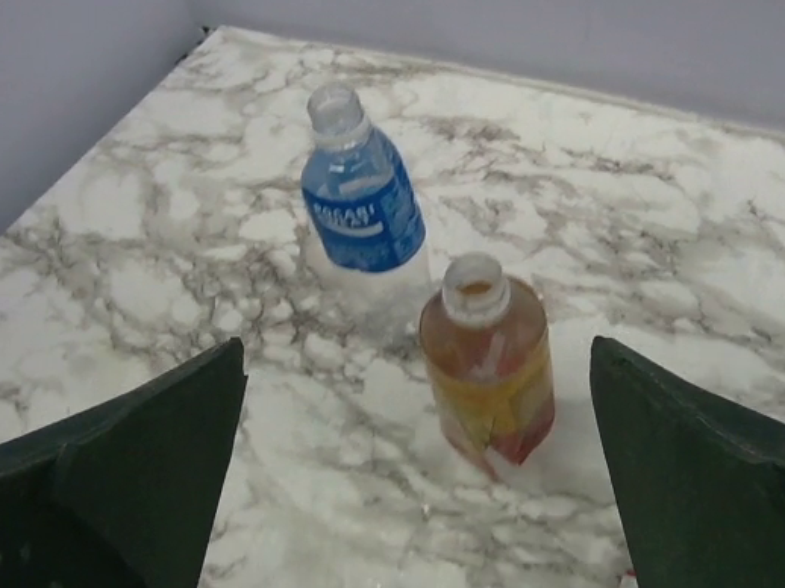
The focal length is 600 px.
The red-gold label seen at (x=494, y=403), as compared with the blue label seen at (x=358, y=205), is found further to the right in the image.
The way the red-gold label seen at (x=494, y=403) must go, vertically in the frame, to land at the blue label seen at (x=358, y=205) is up.
